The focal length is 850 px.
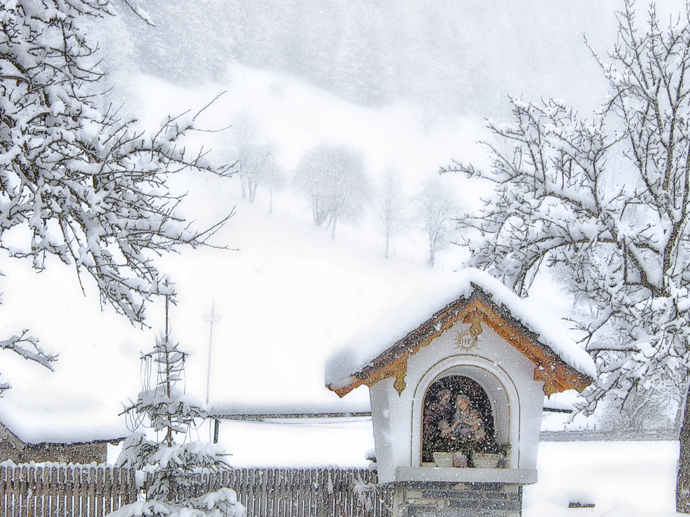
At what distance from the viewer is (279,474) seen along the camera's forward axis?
14.2 m

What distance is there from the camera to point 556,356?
10.6 metres

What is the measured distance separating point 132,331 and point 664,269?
31839 millimetres

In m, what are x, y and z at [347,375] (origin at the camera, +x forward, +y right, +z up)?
(10.48, 0.03, -1.43)

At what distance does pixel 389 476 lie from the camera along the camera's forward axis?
10.8 meters

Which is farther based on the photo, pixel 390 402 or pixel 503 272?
pixel 503 272

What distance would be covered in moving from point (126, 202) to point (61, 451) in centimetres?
803

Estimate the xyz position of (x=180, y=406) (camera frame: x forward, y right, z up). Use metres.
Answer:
(10.85, -2.12, -1.91)

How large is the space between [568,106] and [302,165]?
2370 inches

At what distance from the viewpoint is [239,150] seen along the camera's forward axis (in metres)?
74.5

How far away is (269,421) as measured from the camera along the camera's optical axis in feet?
40.6

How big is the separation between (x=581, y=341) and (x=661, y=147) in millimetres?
3933

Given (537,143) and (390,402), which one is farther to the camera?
(537,143)

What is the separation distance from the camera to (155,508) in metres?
10.5

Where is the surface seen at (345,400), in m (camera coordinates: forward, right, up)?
(13.48, -0.01, -2.24)

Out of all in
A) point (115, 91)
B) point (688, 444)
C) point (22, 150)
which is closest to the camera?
point (22, 150)

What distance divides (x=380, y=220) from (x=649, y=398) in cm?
4060

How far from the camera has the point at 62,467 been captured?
546 inches

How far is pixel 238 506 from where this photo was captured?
35.5 ft

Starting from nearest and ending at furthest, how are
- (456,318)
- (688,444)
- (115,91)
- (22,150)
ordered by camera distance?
(22,150), (456,318), (688,444), (115,91)

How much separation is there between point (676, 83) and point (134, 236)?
1106 centimetres

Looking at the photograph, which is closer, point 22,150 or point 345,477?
point 22,150

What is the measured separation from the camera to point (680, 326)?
40.2 ft
